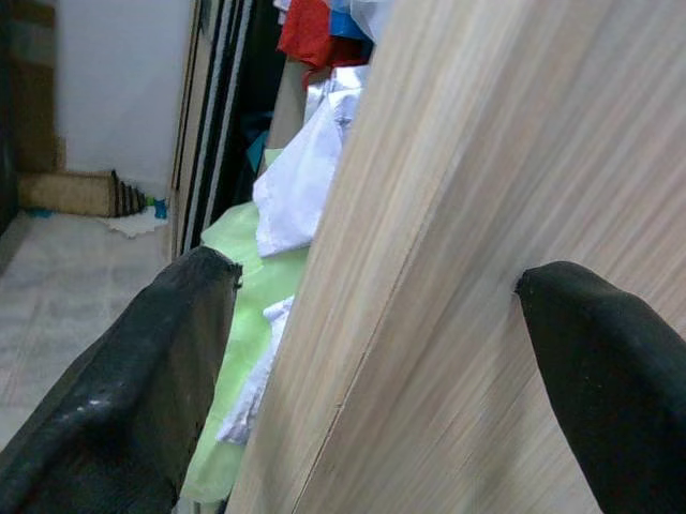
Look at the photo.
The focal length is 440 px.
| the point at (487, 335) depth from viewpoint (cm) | 10.4 |
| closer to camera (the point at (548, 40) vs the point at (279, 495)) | point at (548, 40) |
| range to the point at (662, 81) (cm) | 8.2 |
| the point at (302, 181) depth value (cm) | 50.3 |
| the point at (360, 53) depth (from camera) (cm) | 54.1 |
